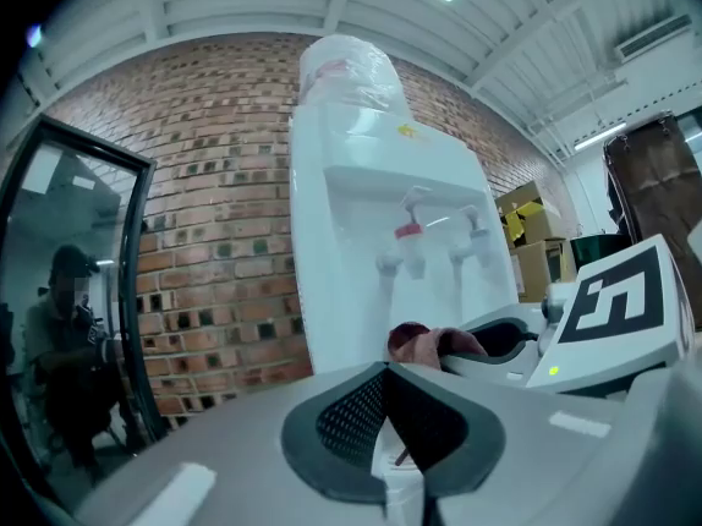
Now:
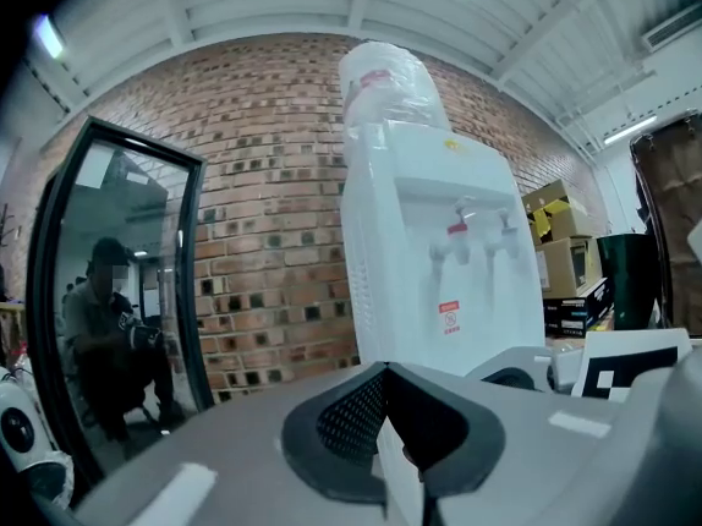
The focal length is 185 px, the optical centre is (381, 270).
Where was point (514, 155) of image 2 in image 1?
[485, 160]
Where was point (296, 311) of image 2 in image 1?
[248, 329]
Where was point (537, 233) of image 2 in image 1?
[510, 236]
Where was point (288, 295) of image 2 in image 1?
[238, 311]
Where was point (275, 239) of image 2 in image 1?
[225, 248]
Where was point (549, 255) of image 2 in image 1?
[523, 259]
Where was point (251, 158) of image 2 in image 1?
[206, 160]
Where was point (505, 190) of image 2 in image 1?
[474, 186]
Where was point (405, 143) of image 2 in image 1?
[344, 127]
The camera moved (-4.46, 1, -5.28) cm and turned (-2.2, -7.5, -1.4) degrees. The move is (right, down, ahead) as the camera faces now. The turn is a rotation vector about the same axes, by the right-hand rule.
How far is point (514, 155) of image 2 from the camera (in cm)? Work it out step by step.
In image 1: (485, 160)
Lens distortion: too large to triangulate
Depth ≈ 104.2 cm
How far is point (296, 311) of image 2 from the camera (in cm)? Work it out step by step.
In image 1: (248, 329)
Lens distortion: too large to triangulate
Depth ≈ 52.8 cm
